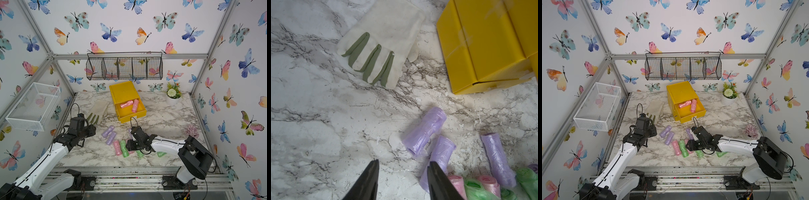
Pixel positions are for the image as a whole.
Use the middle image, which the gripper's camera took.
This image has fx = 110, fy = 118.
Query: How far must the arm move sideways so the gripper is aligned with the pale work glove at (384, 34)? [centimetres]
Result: left by 4.3 centimetres
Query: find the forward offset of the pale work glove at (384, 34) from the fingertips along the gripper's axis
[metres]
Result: 0.249 metres
